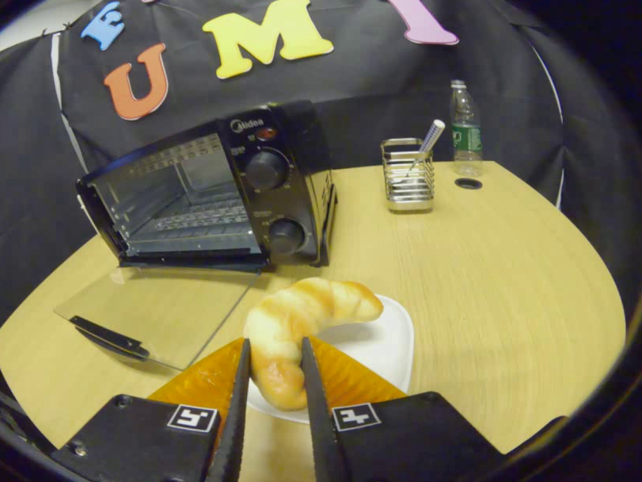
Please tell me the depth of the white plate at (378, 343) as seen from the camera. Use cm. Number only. 19.3
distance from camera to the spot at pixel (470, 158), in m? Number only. 0.428
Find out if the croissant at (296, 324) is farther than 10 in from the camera No
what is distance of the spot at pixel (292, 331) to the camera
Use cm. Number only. 13.9
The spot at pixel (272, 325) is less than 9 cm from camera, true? No
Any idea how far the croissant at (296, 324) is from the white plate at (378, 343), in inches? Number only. 3.6
